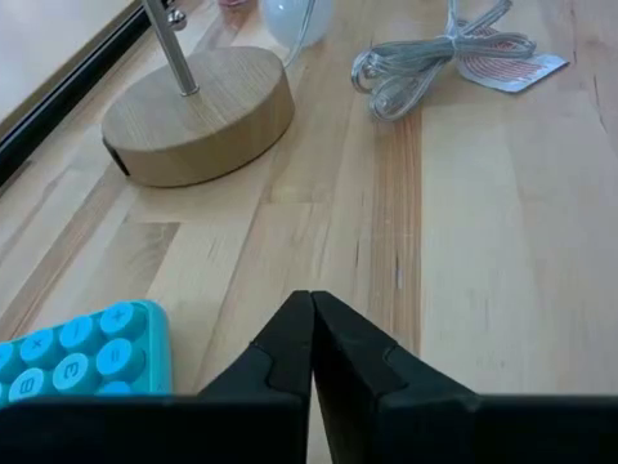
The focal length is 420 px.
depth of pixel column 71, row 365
16.0 cm.
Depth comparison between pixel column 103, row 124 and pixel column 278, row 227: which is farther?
Pixel column 103, row 124.
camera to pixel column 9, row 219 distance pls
28.4 cm.
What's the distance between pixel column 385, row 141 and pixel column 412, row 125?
2.1 cm.
